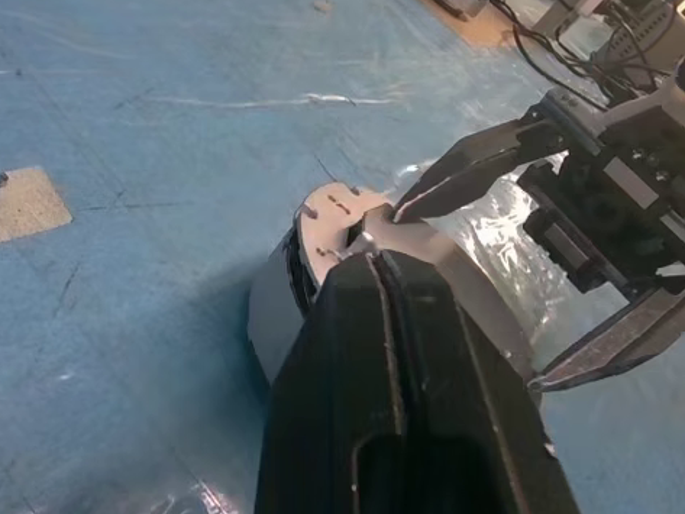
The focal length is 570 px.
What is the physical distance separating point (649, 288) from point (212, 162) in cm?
16.2

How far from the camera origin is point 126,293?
0.539ft

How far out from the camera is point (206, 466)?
146 mm

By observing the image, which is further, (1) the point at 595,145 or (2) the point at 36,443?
(1) the point at 595,145

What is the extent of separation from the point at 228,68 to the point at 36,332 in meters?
0.184

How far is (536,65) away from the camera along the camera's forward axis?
2.369ft

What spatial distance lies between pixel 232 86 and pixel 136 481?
0.198 m

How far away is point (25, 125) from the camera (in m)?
0.183

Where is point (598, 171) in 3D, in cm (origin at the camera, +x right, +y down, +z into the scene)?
(8.7, -2.9, 19.6)

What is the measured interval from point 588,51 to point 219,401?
3.288ft

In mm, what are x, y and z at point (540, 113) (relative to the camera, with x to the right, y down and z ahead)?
(69, -50, 200)

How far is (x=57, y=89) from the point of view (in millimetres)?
203

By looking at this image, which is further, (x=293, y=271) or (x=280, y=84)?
(x=280, y=84)

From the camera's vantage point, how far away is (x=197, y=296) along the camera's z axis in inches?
7.05

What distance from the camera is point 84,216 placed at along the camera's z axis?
17.3 cm

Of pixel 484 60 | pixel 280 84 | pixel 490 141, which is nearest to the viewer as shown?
pixel 490 141

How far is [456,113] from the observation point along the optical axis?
0.440 meters

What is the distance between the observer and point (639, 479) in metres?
0.265

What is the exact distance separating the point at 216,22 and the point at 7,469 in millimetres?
261

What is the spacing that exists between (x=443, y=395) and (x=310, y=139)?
235mm

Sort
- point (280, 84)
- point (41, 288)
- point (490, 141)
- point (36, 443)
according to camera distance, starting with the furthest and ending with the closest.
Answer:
point (280, 84), point (490, 141), point (41, 288), point (36, 443)

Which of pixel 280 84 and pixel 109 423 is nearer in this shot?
pixel 109 423

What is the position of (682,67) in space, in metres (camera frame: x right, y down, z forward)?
(0.106, -0.059, 0.179)
